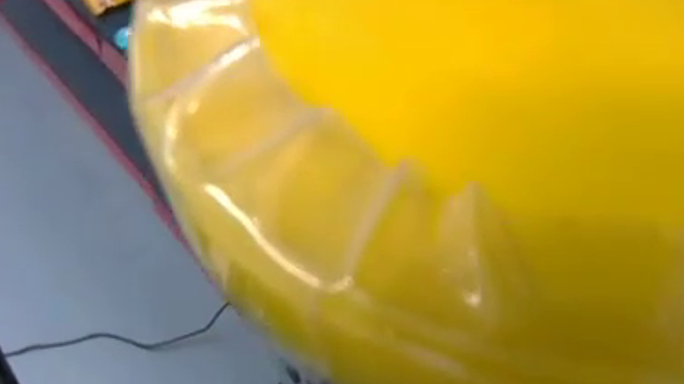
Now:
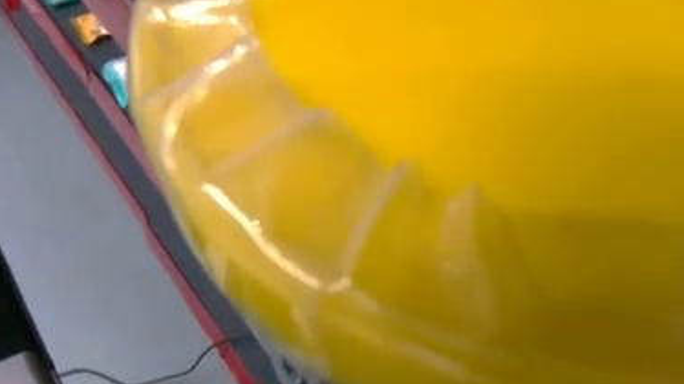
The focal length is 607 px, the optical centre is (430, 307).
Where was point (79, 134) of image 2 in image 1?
[76, 115]
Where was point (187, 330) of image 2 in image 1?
[199, 291]
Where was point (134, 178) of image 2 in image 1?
[137, 152]
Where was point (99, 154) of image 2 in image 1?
[99, 132]
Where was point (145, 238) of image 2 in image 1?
[150, 210]
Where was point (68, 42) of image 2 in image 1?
[76, 15]
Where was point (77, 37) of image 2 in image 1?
[86, 9]
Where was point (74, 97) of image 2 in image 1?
[69, 80]
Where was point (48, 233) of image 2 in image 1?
[53, 209]
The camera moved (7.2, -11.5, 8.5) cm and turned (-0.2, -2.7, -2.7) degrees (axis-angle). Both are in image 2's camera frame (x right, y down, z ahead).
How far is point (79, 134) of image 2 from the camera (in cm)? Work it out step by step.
Same point in image 1: (76, 115)
Lens distortion: small
Corrected for the turn = (76, 115) rotated by (0.2, 2.7, 2.7) degrees = (122, 102)
Disparity in x = 122 - 79 = 43 px
Pixels from centre = 122 - 430 = -308 px
Depth = (focal length * move right - pixels from centre * move ahead) / disparity = (607 * 7.2 - (-308) * 8.5) / 43 = (4370.4 - (-2618)) / 43 = 6988.4 / 43 = 162.5 cm
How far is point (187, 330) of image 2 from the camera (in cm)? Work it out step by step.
Same point in image 1: (199, 291)
Lens distortion: small
Corrected for the turn = (199, 291) rotated by (0.2, 2.7, 2.7) degrees = (232, 279)
Disparity in y = 279 - 330 = -51 px
Pixels from centre = 279 - 307 = -28 px
Depth = (focal length * move down - pixels from centre * move ahead) / disparity = (607 * (-11.5) - (-28) * 8.5) / (-51) = (-6980.5 - (-238)) / (-51) = -6742.5 / (-51) = 132.2 cm
